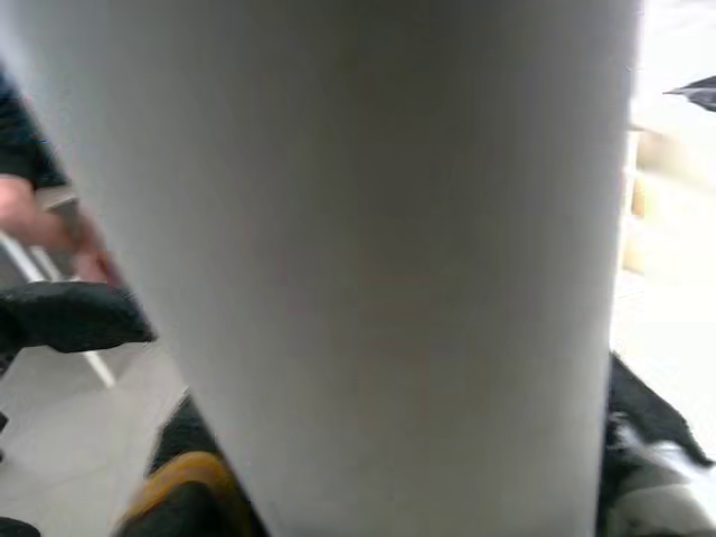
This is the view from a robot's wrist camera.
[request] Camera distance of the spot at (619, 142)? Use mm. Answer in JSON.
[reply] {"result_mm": 46}
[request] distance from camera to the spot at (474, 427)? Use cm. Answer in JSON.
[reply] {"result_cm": 5}
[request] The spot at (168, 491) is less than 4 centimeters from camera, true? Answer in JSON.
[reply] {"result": false}
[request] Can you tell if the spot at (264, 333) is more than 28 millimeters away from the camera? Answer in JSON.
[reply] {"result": true}
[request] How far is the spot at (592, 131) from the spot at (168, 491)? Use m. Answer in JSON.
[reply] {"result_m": 0.07}
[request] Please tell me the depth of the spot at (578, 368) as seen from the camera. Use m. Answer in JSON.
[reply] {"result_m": 0.06}
